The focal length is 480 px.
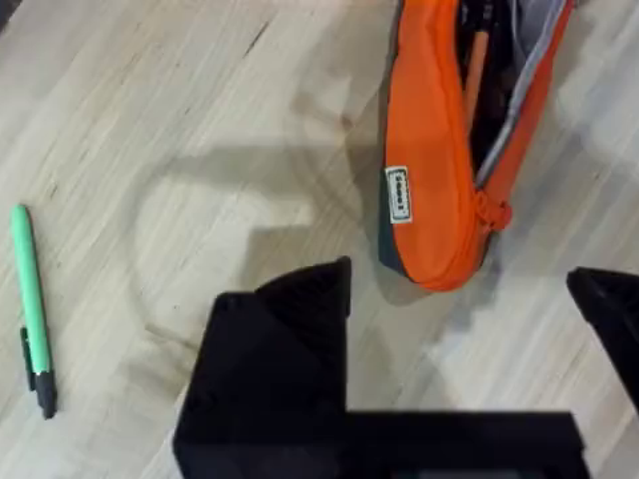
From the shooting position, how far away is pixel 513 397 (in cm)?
37.3

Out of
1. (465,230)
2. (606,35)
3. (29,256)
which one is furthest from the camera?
(606,35)

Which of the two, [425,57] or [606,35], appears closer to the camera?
[425,57]

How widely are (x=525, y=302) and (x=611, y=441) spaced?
0.458ft

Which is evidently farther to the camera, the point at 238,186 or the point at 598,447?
the point at 598,447

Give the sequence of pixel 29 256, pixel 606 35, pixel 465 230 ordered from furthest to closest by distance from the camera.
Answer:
pixel 606 35
pixel 29 256
pixel 465 230

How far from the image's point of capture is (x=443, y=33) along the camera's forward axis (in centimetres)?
28.2

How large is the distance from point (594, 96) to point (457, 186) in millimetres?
187

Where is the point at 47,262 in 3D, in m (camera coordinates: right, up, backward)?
(-0.186, -0.016, -0.345)

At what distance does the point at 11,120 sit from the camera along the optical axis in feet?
1.120

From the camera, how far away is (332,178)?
1.173 feet

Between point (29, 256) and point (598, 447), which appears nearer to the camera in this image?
point (29, 256)

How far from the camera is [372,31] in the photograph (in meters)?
0.357

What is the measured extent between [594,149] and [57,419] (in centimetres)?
44.6

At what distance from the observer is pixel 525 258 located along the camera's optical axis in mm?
370

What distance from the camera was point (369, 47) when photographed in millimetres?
357

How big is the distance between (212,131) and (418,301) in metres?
0.196

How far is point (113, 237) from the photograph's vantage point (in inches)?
13.70

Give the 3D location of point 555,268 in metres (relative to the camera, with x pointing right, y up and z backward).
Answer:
(0.187, -0.023, -0.372)

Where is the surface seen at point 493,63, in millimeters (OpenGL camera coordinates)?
(120, 121, -328)

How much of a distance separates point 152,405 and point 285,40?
10.92 inches

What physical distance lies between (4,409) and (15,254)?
10.6cm

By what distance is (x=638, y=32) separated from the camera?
372 mm
